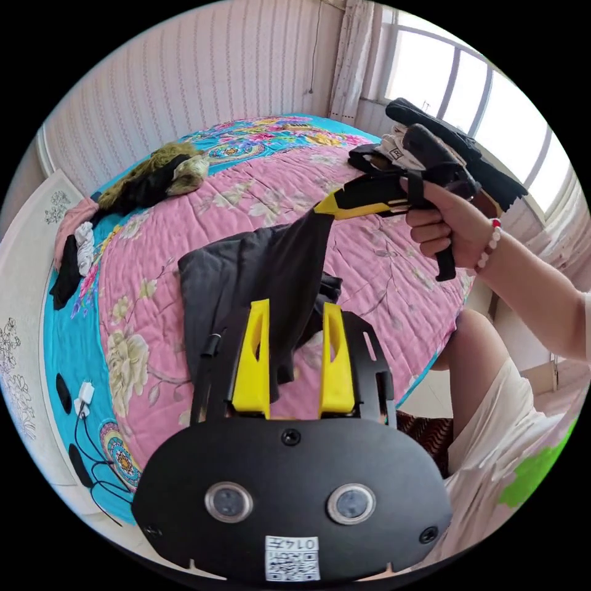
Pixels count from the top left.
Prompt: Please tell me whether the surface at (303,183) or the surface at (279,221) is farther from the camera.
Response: the surface at (303,183)

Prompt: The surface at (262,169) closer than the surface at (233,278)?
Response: no

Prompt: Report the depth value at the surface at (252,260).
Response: roughly 28.9 centimetres

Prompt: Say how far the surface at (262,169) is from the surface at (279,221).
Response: roughly 28.7 centimetres

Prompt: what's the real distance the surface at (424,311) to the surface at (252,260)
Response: roughly 33.9 centimetres

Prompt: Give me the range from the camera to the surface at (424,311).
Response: roughly 28.5 centimetres

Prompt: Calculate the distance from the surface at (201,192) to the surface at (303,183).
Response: roughly 31.2 centimetres

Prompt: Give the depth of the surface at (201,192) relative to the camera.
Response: roughly 41.5 centimetres

